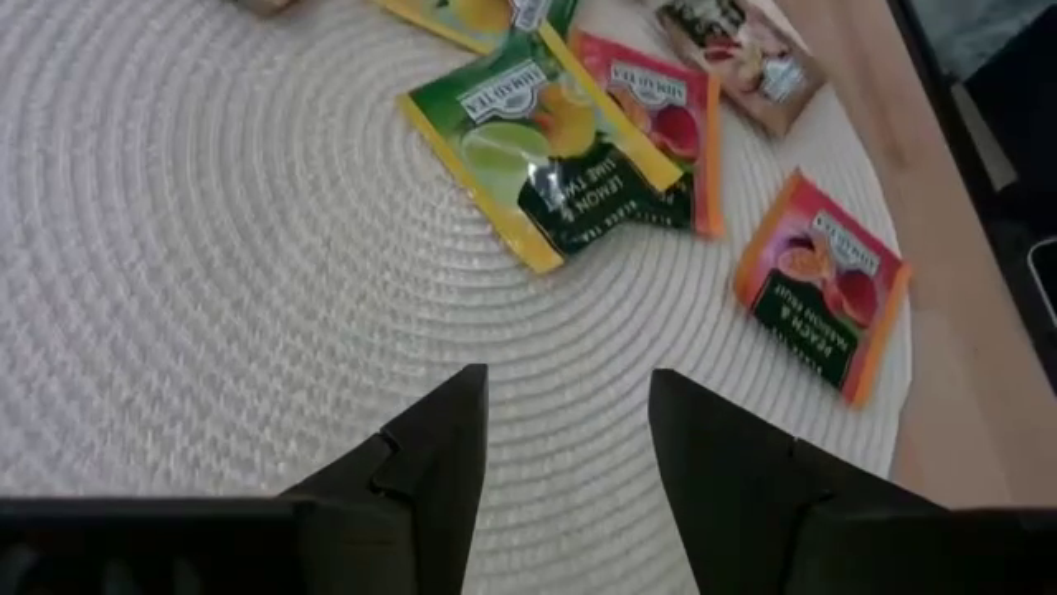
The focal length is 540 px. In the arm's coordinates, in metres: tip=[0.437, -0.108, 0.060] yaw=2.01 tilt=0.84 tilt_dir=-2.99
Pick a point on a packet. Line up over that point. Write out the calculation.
Packet: at (820, 278)
Spot straight below the gripper: (518, 439)
Error right in the image: about 0.117 m
Error up in the image: about 0.066 m
Image right, in the arm's axes = (cos(yaw), sin(yaw)) = (cos(2.01), sin(2.01)) = (-0.425, 0.905)
Image up, in the arm's axes = (-sin(yaw), cos(yaw)) = (-0.905, -0.425)
Move = error right * image right + error up * image up = 0.117 * (-0.425, 0.905) + 0.066 * (-0.905, -0.425) = (-0.109, 0.078) m
Target = tip + move = (0.437, -0.108) + (-0.109, 0.078) = (0.328, -0.030) m
Distance to move = sqrt((-0.109)^2 + 0.078^2) = 0.134 m
Already lined up (within 0.02 m)? 0.134 >= 0.02, so no
